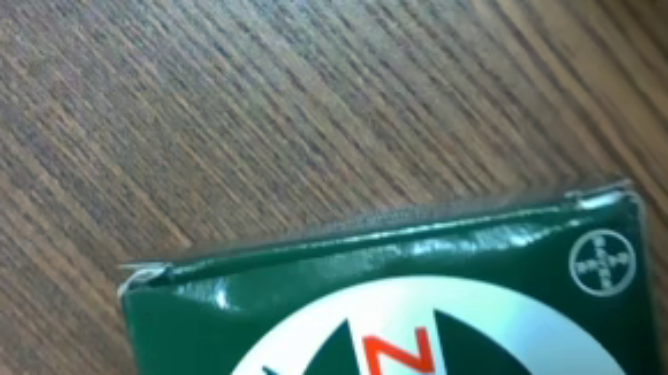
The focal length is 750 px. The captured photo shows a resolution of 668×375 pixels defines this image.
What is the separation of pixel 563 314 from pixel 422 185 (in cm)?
3.3

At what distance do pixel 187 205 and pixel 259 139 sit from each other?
15 mm

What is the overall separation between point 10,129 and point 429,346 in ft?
0.246

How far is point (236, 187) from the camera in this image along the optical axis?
11.8cm

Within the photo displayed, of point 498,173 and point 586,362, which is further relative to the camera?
point 498,173

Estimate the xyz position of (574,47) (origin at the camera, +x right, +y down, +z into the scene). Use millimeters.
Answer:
(36, -21, 108)

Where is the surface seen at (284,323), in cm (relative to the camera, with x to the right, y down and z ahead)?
(-0.6, 1.7, 9.4)

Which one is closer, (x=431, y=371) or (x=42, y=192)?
(x=431, y=371)

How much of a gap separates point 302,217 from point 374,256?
0.086 feet

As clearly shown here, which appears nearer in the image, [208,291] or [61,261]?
[208,291]

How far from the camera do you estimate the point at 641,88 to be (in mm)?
106

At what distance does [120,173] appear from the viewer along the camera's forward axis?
0.398 ft

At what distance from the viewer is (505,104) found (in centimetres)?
11.0

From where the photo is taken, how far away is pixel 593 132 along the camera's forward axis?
10.8cm

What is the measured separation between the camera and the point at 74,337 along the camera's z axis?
12.4 cm

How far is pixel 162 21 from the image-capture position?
11.9 cm

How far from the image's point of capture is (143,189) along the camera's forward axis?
0.121 meters

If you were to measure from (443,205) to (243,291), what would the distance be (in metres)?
0.034

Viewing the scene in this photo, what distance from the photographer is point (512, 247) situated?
0.291ft

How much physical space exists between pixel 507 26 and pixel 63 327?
83 mm

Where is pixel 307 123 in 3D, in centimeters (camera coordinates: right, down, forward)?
(-0.4, -1.0, 11.6)
